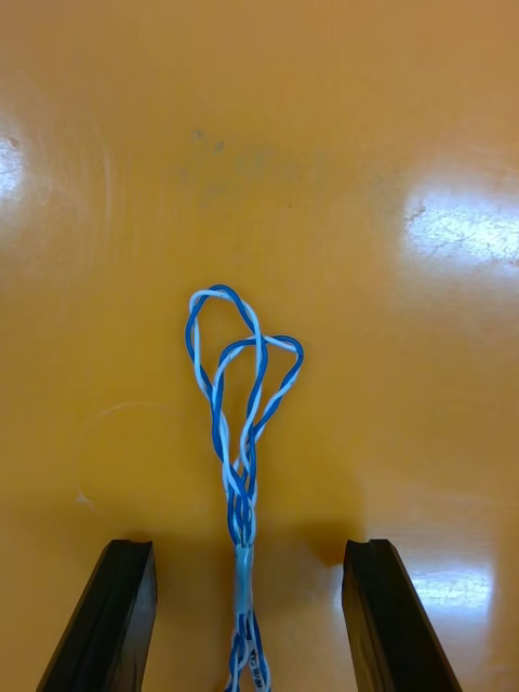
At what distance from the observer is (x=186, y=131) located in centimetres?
8.6

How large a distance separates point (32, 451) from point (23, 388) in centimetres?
1.5

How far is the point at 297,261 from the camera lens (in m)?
0.092

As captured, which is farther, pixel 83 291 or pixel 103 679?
pixel 83 291

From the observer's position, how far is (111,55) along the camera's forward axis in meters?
0.082

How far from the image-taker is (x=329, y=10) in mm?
83

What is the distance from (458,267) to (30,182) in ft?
0.304

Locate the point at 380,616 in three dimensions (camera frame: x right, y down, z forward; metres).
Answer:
(0.024, 0.051, 0.079)

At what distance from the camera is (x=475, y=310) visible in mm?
98

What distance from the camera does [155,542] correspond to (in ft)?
0.337

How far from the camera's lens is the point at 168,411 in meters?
0.096

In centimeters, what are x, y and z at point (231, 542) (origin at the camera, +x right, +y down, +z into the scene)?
(-0.4, 4.8, 10.3)

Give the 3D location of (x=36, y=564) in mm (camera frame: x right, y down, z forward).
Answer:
(-51, 53, 101)

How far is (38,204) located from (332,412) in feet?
0.254

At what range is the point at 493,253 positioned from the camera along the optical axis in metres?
0.095

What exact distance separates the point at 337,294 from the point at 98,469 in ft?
0.221

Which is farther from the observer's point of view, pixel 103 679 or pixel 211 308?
pixel 211 308

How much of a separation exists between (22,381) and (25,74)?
0.061 m

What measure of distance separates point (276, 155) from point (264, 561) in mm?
95

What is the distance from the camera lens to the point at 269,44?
3.29 inches
